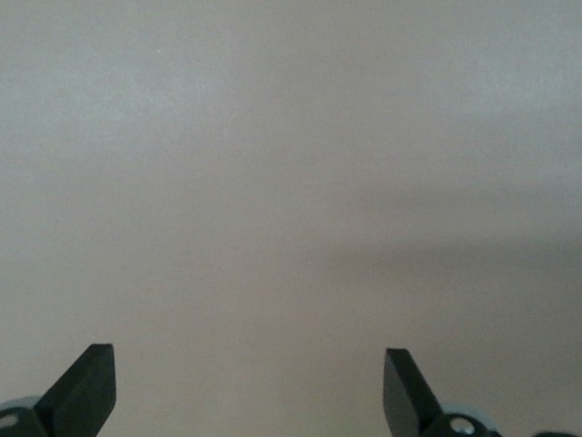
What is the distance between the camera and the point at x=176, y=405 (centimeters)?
around 67.8 cm
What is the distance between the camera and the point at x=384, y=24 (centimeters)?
around 58.9 cm
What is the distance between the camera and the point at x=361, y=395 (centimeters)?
around 68.2 cm
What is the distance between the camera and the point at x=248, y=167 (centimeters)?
around 61.8 cm
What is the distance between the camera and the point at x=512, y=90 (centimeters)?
around 60.8 cm
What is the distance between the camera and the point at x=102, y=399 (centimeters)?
around 14.3 cm
